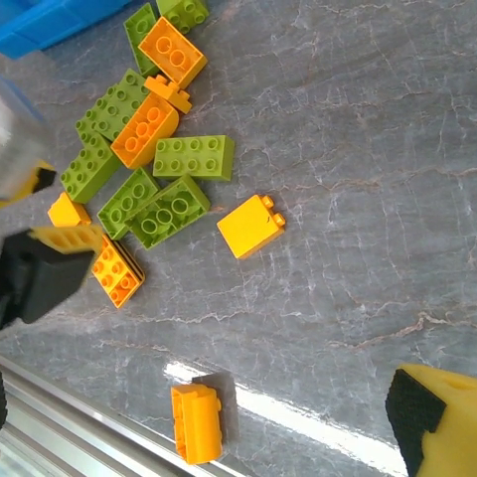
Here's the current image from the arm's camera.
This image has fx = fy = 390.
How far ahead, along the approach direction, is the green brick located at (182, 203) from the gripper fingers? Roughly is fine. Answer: Approx. 9 inches.
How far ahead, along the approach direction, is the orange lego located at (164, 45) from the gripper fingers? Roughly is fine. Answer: Approx. 11 inches.
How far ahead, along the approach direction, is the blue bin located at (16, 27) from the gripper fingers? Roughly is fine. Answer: Approx. 14 inches.
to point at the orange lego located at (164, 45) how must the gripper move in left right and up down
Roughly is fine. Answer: Correction is 1 inch left and 3 inches up.
